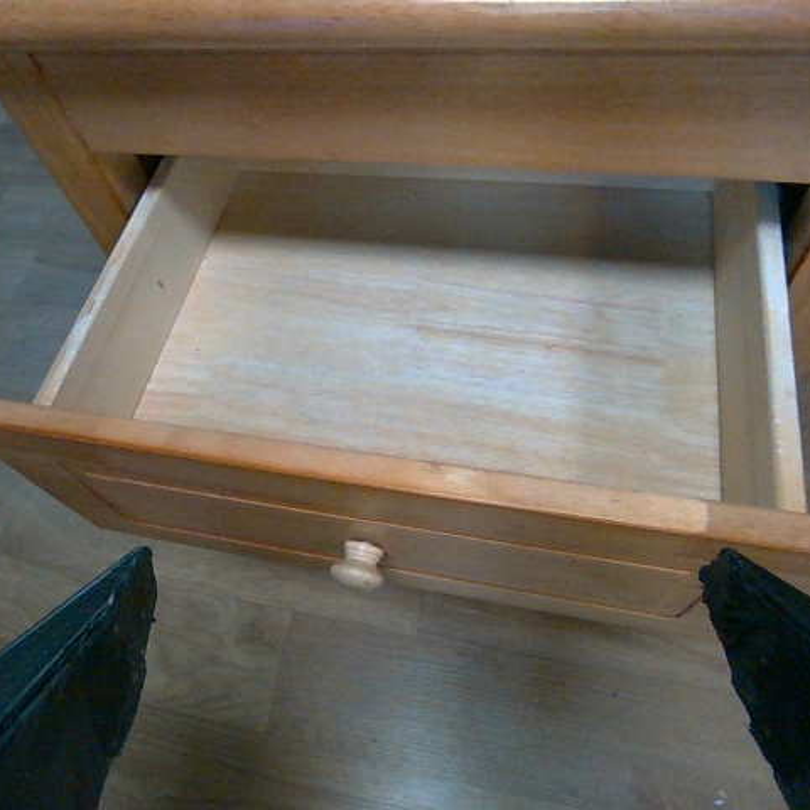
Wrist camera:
To be level with the drawer seen at [415, 476], the gripper must still advance 12 cm.
